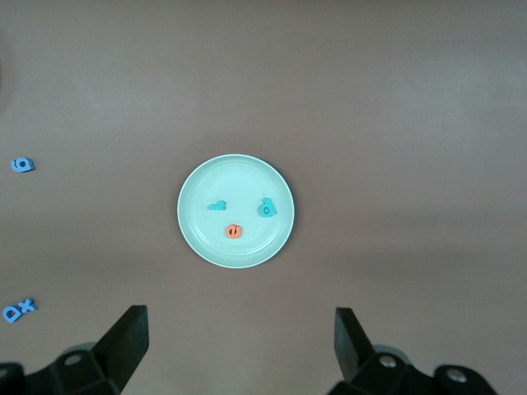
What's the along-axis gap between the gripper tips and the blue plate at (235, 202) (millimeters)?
398 millimetres
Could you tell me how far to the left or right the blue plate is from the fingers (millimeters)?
left by 39 millimetres
